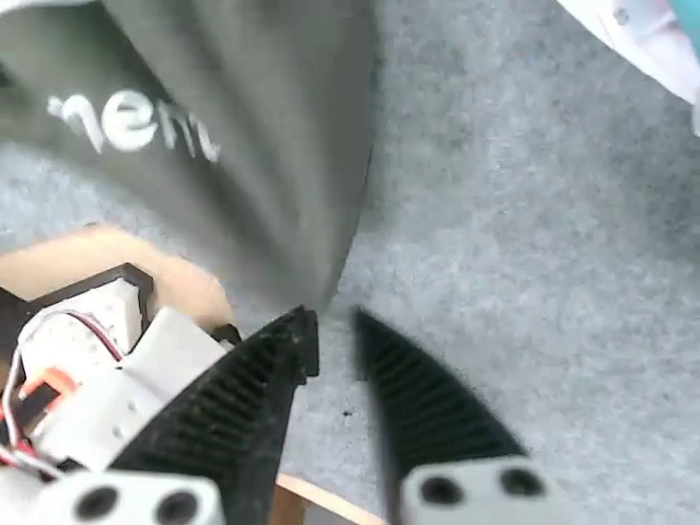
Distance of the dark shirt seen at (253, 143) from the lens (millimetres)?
Estimated at 195mm.
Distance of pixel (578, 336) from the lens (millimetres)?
Estimated at 230mm.
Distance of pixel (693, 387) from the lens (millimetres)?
Estimated at 242mm.
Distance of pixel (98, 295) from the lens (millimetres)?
Estimated at 218mm.
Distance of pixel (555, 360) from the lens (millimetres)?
Estimated at 237mm.
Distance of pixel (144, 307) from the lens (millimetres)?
Estimated at 230mm.
